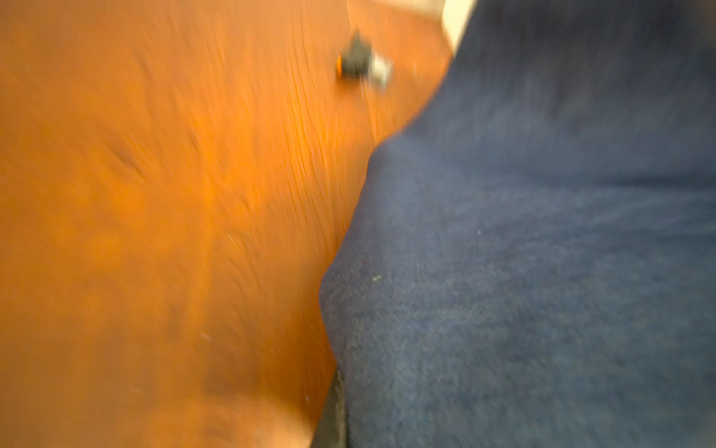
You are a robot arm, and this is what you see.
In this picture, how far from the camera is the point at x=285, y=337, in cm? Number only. 20.5
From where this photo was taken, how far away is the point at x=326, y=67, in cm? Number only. 35.0
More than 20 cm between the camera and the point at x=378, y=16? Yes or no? yes
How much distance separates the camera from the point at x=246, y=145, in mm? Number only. 263
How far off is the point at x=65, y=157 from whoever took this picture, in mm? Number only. 207
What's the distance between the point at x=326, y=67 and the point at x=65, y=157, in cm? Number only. 29.3
